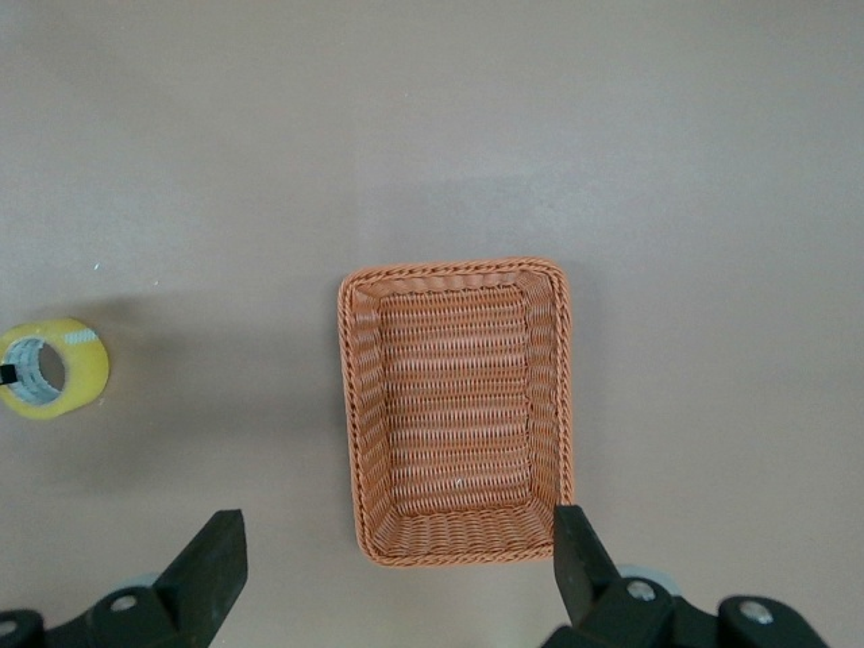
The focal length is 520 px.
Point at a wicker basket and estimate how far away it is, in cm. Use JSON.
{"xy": [459, 407], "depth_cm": 62.0}
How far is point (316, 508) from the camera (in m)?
0.637
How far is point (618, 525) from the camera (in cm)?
64.0
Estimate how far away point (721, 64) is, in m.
0.564
